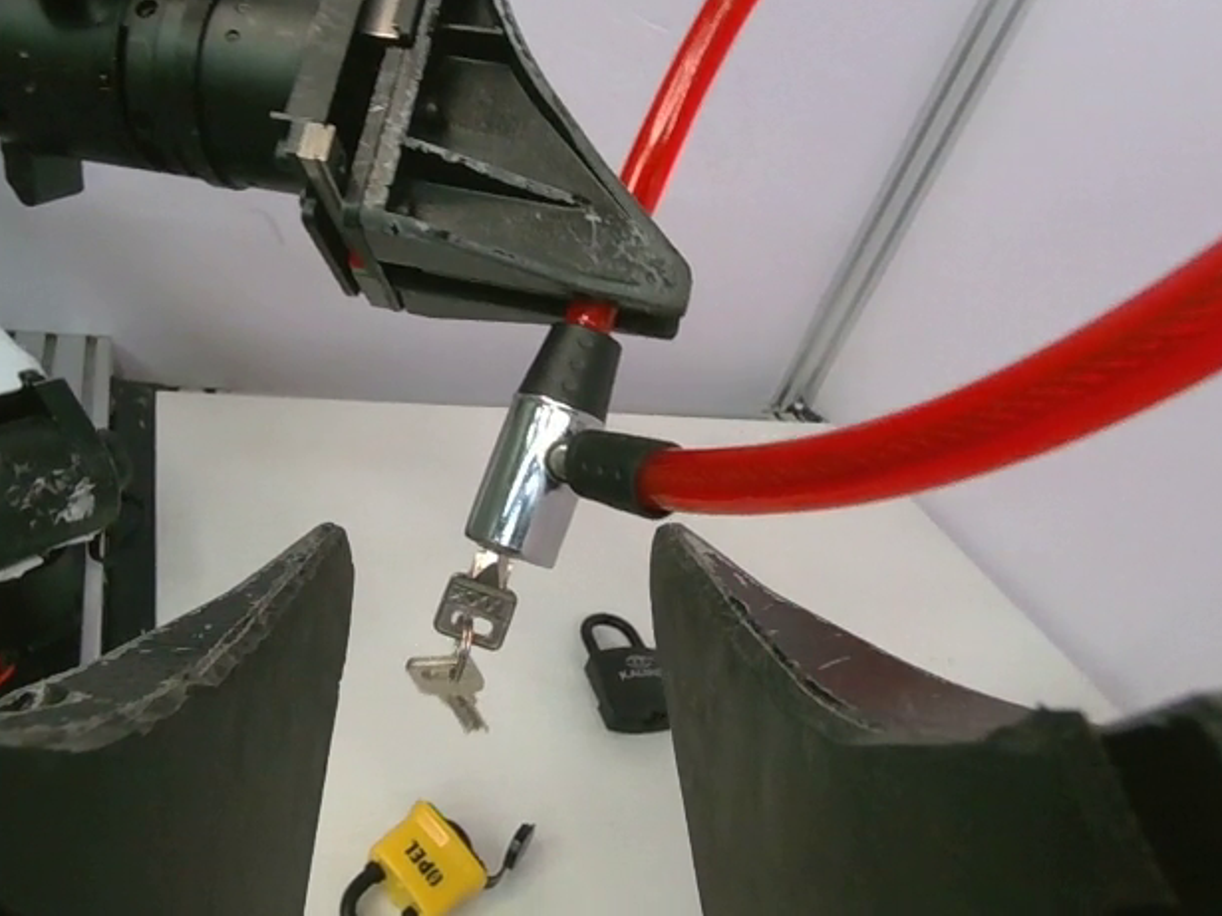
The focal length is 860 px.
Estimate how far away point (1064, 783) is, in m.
0.04
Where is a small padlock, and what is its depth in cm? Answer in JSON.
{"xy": [626, 678], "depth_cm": 51.8}
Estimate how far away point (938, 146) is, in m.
0.82
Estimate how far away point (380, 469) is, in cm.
66.0
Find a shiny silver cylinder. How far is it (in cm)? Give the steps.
Position in the image: (521, 509)
Opposite edges: (506, 556), (561, 404)
Apparent size = √((561 − 506)² + (556 − 404)²) = 162 px
Real size ≈ 3.8 cm
Depth = focal length × real size / apparent size = 860 × 3.8 / 162 = 20.2 cm
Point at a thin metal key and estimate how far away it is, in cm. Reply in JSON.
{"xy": [444, 676], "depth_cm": 22.7}
